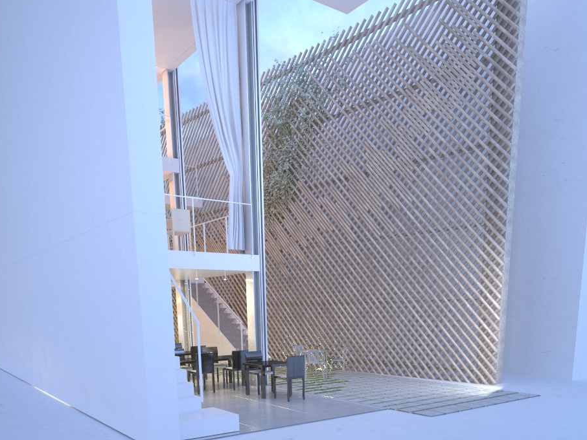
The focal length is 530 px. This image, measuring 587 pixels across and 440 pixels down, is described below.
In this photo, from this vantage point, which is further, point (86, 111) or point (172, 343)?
point (86, 111)

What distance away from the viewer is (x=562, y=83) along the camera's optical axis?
6624 mm

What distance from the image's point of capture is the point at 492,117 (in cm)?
604

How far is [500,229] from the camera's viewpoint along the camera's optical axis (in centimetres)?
586

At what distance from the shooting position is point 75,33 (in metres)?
4.04

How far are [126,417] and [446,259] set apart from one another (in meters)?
4.05

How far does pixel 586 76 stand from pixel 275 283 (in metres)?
4.46

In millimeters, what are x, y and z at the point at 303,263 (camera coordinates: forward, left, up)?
(7890, -141, -599)

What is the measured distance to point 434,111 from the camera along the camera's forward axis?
6658 mm

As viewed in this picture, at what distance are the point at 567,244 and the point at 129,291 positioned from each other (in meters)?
4.96

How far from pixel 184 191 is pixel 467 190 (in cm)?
357

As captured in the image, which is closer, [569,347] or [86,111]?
[86,111]

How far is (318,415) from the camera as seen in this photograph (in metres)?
3.96

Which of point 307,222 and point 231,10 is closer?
point 231,10

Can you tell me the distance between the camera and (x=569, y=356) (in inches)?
232

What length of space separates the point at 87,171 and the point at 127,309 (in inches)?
41.5

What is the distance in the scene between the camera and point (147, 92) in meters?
3.41

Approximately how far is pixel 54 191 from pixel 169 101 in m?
3.22

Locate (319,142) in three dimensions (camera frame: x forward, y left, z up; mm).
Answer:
(7871, -347, 936)

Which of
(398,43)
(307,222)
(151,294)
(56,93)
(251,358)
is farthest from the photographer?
(307,222)

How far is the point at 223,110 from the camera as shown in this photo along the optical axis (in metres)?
6.05

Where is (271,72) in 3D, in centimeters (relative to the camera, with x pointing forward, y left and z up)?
(883, 30, 192)

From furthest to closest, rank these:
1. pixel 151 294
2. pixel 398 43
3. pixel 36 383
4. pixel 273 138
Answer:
pixel 273 138 > pixel 398 43 > pixel 36 383 > pixel 151 294
